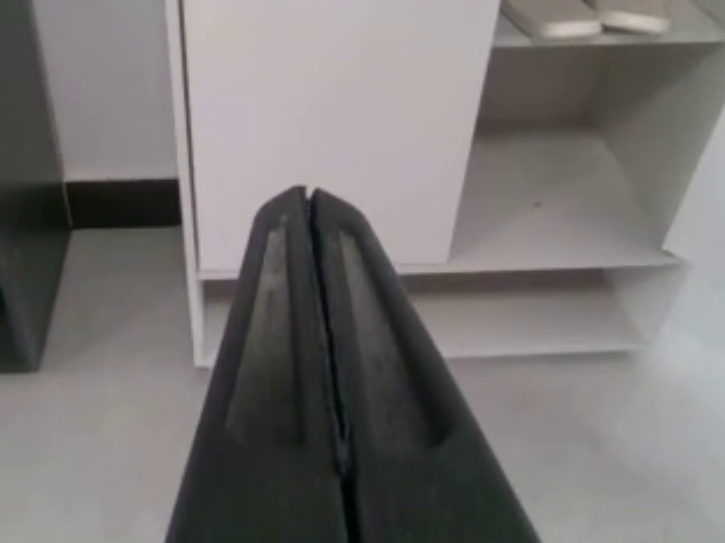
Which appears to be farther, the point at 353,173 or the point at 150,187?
the point at 150,187

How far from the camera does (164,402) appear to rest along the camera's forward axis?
2.527 ft

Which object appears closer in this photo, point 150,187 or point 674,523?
point 674,523

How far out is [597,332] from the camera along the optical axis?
2.809 feet

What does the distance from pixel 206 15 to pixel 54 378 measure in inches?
16.89

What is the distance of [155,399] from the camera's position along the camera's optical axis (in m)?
0.769

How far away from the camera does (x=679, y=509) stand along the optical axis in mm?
767

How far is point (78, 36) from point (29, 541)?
1.739 feet

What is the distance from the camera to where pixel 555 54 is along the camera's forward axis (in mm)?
911

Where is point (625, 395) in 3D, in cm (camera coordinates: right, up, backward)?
(26.9, -12.9, -85.1)

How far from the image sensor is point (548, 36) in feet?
2.198

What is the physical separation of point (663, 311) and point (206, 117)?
51.3cm

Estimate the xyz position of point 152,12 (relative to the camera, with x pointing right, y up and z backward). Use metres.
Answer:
(-0.231, 0.284, -0.803)

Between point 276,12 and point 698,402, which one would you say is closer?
point 276,12

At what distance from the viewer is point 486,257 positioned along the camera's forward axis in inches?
30.33

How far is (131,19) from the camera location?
804 mm

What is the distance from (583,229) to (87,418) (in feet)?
1.773

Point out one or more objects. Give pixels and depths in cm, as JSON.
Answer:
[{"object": "bottom shelf", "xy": [553, 203], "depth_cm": 84.0}]
